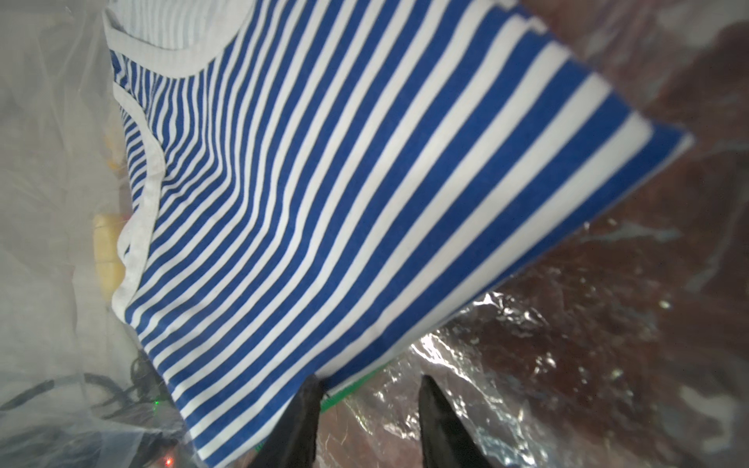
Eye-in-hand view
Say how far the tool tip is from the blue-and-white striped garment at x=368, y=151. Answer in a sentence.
The distance from the fingertips to the blue-and-white striped garment at x=368, y=151 is 76 millimeters.
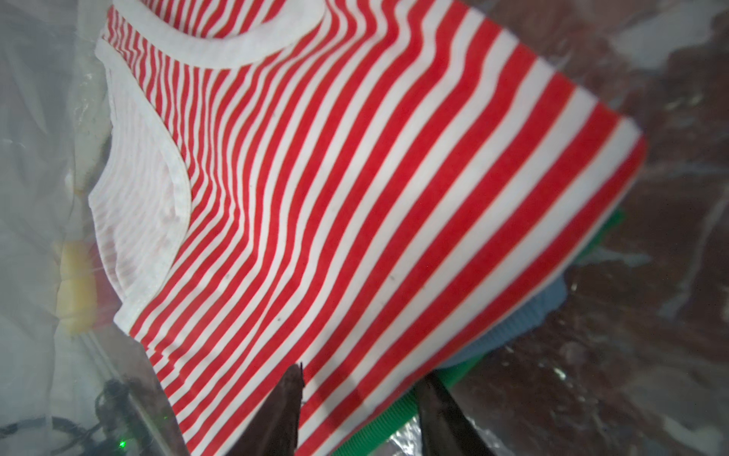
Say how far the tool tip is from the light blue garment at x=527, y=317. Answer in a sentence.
The distance from the fingertips to the light blue garment at x=527, y=317 is 60 millimeters.
